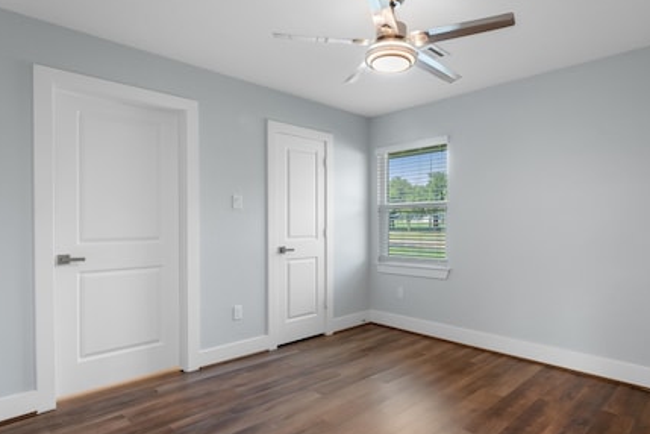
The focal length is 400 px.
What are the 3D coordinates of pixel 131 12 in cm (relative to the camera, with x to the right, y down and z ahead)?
(-118, -126, 267)

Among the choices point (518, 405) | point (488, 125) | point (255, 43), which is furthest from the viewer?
point (488, 125)

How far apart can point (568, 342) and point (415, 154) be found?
2412 millimetres

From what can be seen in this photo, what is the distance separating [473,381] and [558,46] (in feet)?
8.43

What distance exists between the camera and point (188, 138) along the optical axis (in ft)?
11.2

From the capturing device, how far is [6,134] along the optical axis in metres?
2.69

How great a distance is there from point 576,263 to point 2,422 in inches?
162

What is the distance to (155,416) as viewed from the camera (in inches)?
103

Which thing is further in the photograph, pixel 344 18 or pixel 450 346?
pixel 450 346

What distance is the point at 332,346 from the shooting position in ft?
12.8

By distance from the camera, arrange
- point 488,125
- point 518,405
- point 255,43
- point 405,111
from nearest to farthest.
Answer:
point 518,405, point 255,43, point 488,125, point 405,111

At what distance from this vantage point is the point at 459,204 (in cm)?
395

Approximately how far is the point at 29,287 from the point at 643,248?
4211mm

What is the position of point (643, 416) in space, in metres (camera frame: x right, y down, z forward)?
(2.00, 1.25, 2.28)

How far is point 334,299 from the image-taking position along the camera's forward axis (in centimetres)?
445

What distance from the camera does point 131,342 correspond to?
3.22 metres

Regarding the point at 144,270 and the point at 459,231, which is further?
the point at 459,231

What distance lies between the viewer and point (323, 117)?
173 inches

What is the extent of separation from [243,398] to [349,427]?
0.85 m

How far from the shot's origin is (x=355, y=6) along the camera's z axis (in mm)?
2421

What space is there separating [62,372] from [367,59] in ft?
9.39

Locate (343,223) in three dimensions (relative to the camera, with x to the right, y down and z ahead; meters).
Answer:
(0.24, 0.08, 4.59)

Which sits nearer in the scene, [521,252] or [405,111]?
[521,252]
